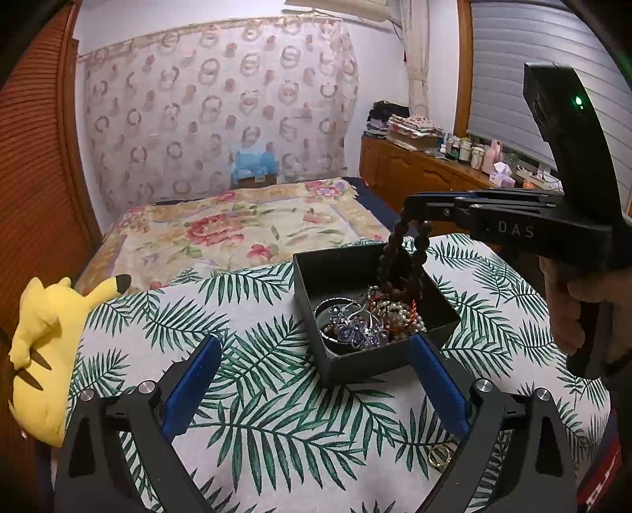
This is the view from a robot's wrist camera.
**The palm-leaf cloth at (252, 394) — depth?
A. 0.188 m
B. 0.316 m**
A

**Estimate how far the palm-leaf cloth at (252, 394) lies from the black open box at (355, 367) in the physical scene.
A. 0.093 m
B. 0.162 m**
A

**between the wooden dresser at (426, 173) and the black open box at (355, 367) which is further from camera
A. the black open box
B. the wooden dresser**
B

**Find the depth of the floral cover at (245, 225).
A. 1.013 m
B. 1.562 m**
A

